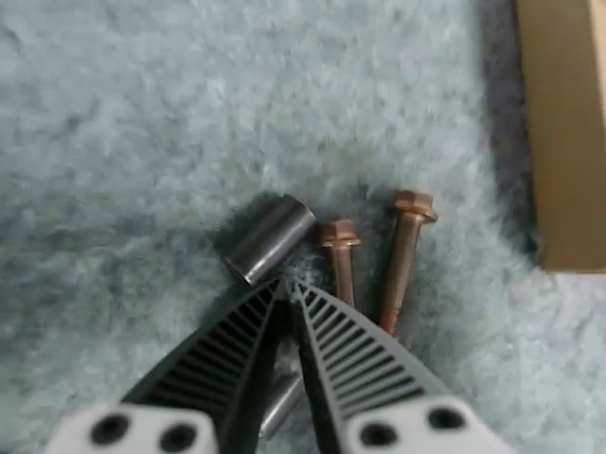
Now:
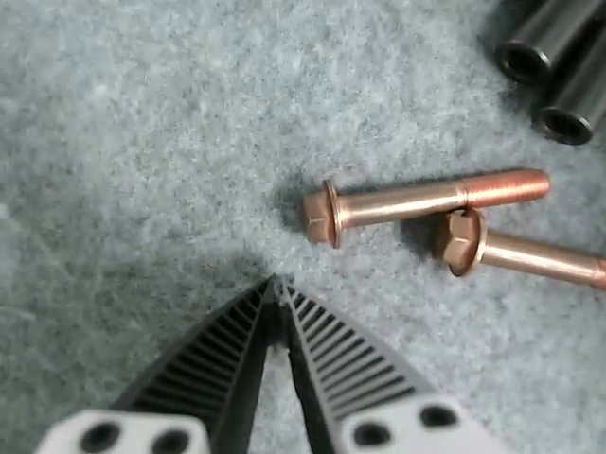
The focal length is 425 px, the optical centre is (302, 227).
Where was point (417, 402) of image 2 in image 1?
on the gripper
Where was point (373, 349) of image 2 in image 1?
on the gripper
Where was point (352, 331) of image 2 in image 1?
on the gripper
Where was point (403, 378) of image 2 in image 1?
on the gripper
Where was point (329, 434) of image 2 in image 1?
on the gripper
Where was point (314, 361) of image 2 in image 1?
on the gripper
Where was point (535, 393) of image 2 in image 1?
out of view
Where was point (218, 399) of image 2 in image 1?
on the gripper
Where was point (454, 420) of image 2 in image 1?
on the gripper
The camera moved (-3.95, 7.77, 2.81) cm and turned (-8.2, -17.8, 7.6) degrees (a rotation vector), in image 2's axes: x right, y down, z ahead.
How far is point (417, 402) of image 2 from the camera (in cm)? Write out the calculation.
Match in image 1: it moves with the camera, so can't triangulate
Estimated depth ≈ 7.5 cm
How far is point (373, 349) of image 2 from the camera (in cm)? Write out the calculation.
Match in image 1: it moves with the camera, so can't triangulate
Estimated depth ≈ 9.6 cm
